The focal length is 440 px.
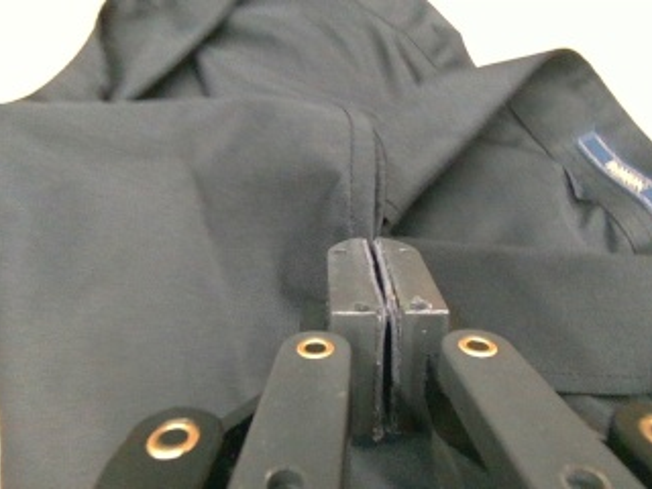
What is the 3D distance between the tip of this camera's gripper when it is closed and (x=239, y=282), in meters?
0.073

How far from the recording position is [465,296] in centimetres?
13.1

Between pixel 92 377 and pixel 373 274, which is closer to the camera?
pixel 373 274

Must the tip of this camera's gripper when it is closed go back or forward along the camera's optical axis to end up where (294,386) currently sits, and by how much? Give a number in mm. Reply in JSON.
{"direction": "back", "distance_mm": 49}

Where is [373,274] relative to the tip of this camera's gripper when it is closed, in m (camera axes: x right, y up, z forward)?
(0.001, 0.000, -0.016)

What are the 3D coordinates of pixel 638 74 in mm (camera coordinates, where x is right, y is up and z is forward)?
(157, 86, 220)

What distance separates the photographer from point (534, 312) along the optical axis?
0.416ft

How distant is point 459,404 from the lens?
0.065 metres

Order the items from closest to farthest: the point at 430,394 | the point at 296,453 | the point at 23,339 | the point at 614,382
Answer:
1. the point at 296,453
2. the point at 430,394
3. the point at 614,382
4. the point at 23,339

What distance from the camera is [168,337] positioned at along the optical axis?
0.538 ft

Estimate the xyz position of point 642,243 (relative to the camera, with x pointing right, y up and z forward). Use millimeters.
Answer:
(119, 0, 164)

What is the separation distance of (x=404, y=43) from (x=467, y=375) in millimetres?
200

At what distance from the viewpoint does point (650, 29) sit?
0.231m

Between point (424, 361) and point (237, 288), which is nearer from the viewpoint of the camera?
point (424, 361)

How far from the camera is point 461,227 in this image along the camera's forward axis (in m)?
0.186

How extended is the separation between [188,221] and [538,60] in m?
0.164

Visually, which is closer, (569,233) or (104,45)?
(569,233)

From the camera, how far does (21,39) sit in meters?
0.254

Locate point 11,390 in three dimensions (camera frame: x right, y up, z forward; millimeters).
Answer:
(-109, -51, 153)

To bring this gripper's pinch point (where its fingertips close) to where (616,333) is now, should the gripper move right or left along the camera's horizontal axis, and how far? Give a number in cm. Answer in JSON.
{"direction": "right", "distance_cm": 7.3}

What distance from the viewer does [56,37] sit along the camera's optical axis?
0.252 metres

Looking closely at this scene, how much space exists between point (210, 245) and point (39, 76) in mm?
158

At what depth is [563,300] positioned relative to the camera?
12.5 cm

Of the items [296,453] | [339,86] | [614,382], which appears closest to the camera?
[296,453]

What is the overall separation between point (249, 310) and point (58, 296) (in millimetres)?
74

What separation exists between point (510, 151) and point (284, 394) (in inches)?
6.70

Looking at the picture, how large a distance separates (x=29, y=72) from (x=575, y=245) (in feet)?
0.935
